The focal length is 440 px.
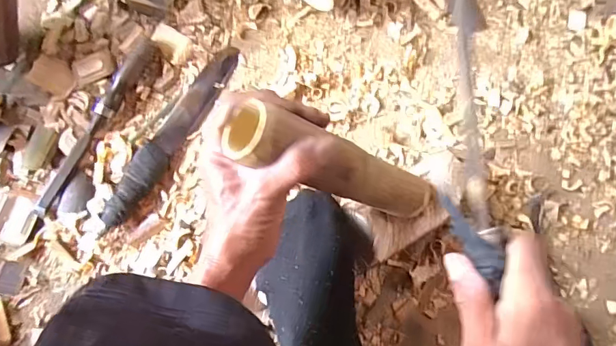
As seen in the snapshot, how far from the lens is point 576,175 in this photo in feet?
1.696

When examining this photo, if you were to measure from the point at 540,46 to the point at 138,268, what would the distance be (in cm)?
55.8

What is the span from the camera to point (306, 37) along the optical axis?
55.6 cm

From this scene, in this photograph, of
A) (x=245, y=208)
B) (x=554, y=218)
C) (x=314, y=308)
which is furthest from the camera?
(x=554, y=218)

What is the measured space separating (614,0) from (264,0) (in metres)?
0.443

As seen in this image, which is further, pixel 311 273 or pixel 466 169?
pixel 466 169

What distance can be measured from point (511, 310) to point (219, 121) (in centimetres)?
25.4

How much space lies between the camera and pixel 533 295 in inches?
11.22

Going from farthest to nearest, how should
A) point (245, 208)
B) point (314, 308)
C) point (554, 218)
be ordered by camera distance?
point (554, 218)
point (314, 308)
point (245, 208)

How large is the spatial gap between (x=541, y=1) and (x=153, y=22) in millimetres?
495

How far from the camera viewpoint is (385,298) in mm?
503

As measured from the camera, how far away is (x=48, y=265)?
52.5 cm

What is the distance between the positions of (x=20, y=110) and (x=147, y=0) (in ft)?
0.678

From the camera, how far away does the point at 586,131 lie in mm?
522

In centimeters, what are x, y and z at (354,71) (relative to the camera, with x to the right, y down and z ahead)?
(5.9, -12.8, 54.5)

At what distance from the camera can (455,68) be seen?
21.24 inches

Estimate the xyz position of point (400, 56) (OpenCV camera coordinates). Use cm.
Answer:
(11.7, -14.8, 54.5)

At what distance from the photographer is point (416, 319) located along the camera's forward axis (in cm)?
50.1

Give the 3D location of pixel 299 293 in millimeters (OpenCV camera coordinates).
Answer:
(-8, 117, 428)

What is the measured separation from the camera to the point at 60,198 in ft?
1.727

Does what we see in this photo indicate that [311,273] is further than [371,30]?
No

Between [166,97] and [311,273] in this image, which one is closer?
[311,273]

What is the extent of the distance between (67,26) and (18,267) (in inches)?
11.72
